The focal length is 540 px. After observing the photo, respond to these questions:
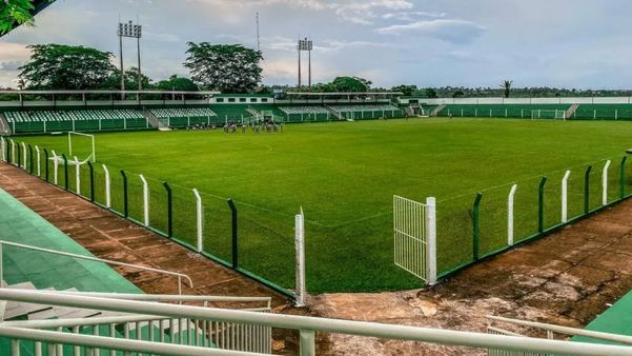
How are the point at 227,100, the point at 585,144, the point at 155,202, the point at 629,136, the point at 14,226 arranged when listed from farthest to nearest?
the point at 227,100 > the point at 629,136 > the point at 585,144 > the point at 155,202 > the point at 14,226

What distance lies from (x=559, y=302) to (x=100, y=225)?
439 inches

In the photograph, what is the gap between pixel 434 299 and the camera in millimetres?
8906

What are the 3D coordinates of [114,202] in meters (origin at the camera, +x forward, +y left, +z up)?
(17.33, 6.46, -0.79)

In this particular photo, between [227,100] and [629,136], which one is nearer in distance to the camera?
[629,136]

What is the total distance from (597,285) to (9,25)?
35.7ft

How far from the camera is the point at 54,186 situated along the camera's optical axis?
2095 centimetres

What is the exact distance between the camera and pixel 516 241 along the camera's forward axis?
12086mm

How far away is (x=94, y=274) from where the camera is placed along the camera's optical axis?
985 centimetres

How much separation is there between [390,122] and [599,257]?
6338cm

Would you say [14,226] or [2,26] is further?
[14,226]

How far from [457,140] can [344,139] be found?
9.15 metres

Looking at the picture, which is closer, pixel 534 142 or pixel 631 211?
pixel 631 211

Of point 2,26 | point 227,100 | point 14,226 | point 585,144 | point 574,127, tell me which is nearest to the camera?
point 2,26

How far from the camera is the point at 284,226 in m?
14.2

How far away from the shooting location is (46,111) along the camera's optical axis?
6141cm

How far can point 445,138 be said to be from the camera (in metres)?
43.5

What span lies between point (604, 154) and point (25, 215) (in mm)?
28749

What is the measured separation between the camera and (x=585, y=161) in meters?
27.2

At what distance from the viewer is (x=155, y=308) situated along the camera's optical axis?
2625 mm

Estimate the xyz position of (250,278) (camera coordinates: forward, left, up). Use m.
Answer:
(9.96, 1.20, -1.85)

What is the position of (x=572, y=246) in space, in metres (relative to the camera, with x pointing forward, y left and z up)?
(11.70, -5.54, -1.49)

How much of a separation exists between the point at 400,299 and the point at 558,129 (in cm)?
5064
